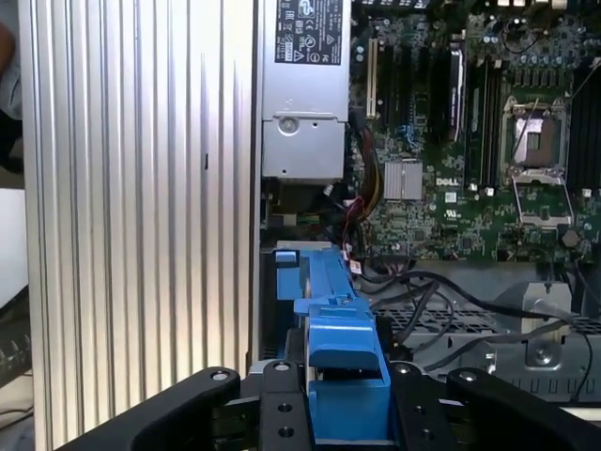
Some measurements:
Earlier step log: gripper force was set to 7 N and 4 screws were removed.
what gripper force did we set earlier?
The gripper force was set to 7 N.
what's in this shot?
A black gripper is at a blue plastic part inside an opened computer chassis, with a ribbed silvery metal surface to the left.
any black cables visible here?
Yes, there are black cables at the lower right.
camera to the motherboard seen at (469, 141) distance pls
Report lengths in millimeters. Number only.
438
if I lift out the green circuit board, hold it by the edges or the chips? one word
Edges
